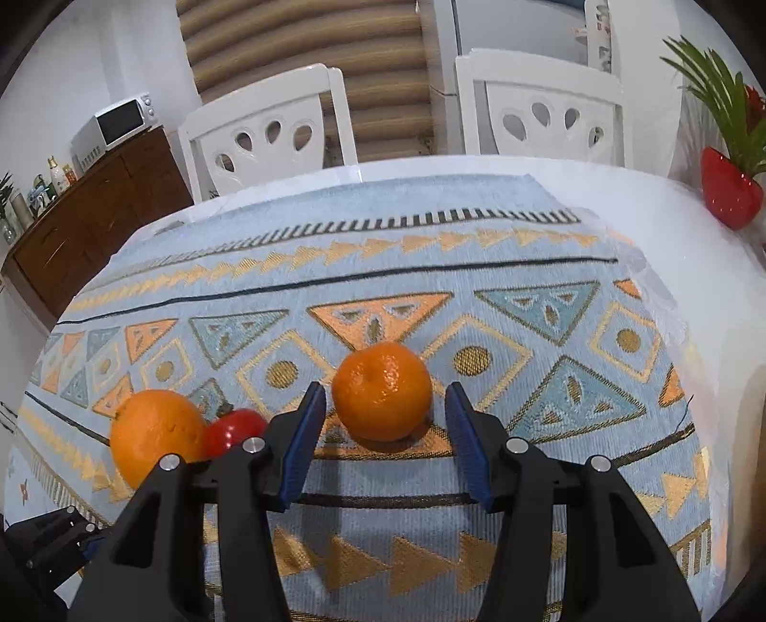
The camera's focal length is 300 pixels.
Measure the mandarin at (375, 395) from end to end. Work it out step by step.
Real size ≈ 4.1 cm
Edges: (335, 409), (430, 377)
Size in the image = √((430 − 335)² + (409 − 377)²) = 100 px
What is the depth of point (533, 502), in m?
0.052
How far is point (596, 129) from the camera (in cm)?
37.7
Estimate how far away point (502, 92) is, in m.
0.362
